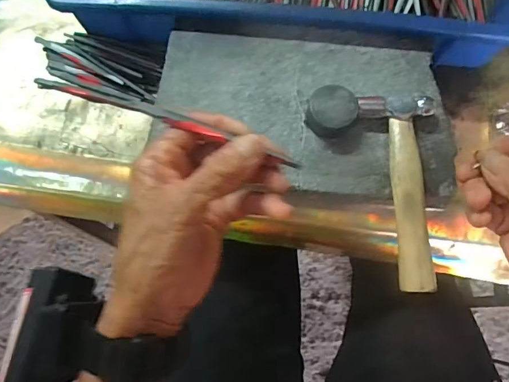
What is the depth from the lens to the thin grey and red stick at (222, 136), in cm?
24.4
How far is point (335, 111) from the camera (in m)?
0.34
